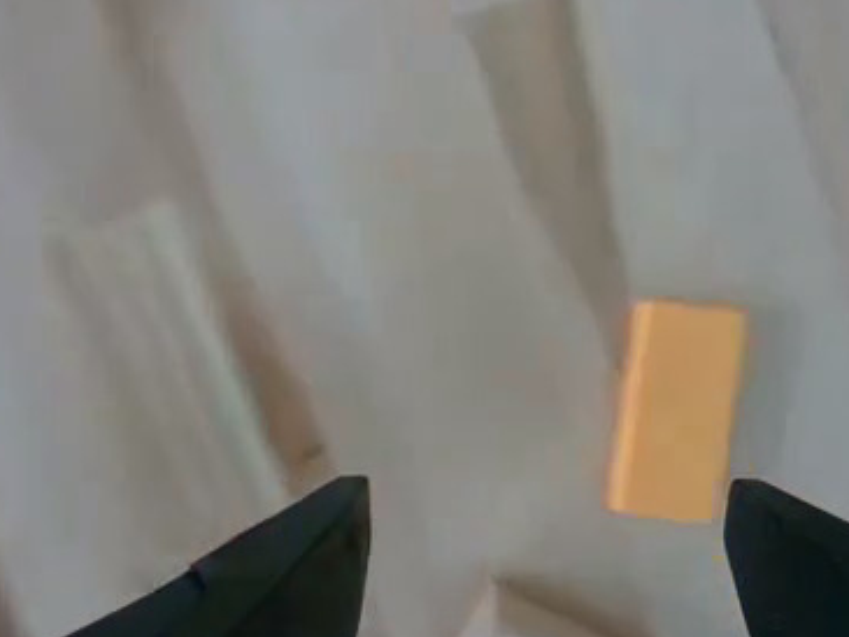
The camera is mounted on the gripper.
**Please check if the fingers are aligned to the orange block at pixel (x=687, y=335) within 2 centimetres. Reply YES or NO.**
NO

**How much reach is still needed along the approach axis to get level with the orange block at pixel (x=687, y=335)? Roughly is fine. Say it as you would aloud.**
ten centimetres

